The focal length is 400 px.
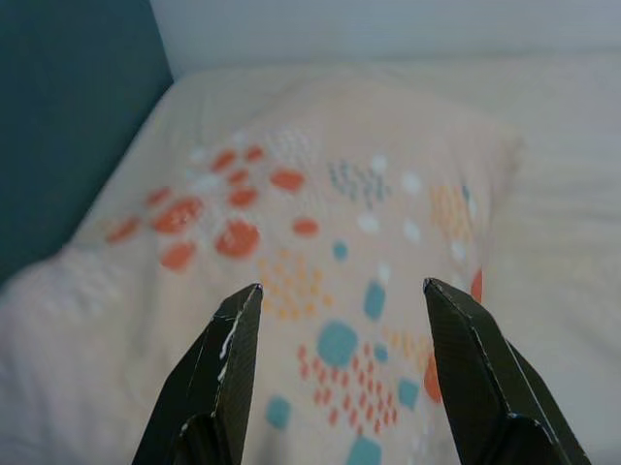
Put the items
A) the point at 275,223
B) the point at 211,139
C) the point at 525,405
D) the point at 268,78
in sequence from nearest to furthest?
the point at 525,405, the point at 275,223, the point at 211,139, the point at 268,78

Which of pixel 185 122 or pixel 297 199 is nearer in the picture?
pixel 297 199

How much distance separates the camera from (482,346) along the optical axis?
79 millimetres

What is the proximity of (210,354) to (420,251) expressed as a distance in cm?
27.0

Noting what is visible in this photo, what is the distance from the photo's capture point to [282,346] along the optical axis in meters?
0.249

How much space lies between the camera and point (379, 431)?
24.3 centimetres

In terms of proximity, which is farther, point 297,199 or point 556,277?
point 556,277

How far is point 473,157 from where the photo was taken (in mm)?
429

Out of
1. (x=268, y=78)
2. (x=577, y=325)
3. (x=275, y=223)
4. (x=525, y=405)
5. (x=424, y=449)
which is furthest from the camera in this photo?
(x=268, y=78)

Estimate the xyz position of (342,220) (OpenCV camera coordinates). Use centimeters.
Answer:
(2.2, -1.0, 31.7)

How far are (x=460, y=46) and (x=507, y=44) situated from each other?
10.8 cm

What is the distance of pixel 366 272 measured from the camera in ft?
0.966

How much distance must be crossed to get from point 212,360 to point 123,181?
2.005 feet

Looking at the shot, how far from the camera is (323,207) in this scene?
32.4 cm

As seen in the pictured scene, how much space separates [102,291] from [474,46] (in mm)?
932

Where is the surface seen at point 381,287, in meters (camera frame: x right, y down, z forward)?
(0.049, 0.040, 0.293)

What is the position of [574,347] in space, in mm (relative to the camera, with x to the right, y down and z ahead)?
(244, 108, 370)

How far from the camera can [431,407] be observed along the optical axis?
27.0 cm

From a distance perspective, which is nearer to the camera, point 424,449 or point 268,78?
point 424,449

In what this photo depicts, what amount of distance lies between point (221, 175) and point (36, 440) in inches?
8.96

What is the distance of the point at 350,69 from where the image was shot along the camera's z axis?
85.8 centimetres

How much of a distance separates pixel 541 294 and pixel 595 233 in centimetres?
13.5

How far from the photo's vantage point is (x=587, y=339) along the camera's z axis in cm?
37.6
